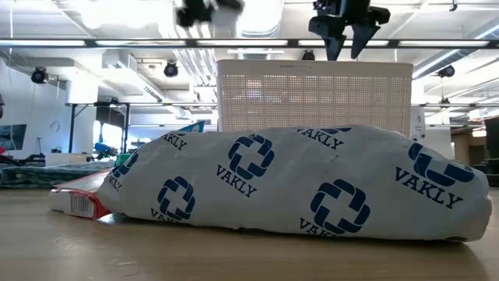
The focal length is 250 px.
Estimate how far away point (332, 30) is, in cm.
45.7
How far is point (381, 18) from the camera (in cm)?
51.8
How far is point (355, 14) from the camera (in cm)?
47.8
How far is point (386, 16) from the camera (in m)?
0.524
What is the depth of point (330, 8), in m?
0.517
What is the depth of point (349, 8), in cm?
48.1
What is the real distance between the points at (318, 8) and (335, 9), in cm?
3.5
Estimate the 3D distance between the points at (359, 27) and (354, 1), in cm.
9.1
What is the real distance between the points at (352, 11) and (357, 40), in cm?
9.4
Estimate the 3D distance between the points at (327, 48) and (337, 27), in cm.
7.2
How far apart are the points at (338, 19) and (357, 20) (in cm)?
6.9
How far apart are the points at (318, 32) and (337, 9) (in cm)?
7.7
